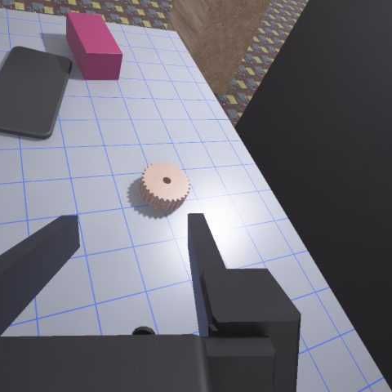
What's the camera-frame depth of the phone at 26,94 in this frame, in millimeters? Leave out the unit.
313
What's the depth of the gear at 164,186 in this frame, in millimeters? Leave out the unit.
292
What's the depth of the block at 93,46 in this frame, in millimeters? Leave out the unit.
354
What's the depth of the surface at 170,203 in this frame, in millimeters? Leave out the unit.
292
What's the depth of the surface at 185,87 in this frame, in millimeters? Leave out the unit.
438
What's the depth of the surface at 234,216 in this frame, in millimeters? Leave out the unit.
324
